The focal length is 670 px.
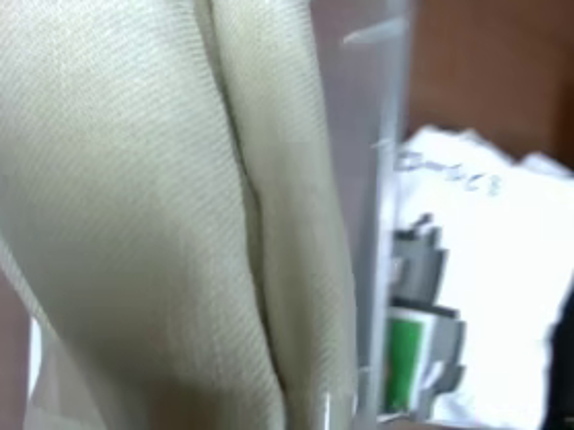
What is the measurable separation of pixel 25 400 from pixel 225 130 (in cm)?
25.4

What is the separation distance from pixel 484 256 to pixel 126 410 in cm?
34.9

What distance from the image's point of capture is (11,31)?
0.082 metres

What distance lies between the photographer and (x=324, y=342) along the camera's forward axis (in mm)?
81

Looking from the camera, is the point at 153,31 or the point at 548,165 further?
the point at 548,165

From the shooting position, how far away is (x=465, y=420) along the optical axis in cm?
40.4

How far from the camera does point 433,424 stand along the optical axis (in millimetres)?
423

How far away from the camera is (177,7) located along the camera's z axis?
0.087 m

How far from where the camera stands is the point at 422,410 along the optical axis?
381 millimetres

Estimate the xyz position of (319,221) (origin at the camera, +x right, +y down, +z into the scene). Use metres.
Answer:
(0.004, 0.001, 0.086)

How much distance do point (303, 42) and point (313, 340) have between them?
40 millimetres

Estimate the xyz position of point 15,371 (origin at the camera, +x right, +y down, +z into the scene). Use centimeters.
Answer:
(-12.1, 7.0, 29.3)

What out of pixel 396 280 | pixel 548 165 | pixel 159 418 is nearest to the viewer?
pixel 159 418

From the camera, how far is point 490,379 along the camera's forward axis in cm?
40.1

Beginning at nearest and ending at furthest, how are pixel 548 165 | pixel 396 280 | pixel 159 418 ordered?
pixel 159 418, pixel 396 280, pixel 548 165

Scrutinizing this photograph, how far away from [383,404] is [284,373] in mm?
311

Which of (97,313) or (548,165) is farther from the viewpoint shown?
(548,165)

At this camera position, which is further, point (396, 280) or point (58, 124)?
point (396, 280)

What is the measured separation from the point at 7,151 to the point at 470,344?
1.148ft

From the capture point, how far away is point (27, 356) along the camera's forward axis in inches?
11.66

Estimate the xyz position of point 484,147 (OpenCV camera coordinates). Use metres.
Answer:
(0.120, -0.041, 0.409)

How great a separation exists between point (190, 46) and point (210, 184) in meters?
0.018

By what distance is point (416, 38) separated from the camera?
1.393 ft
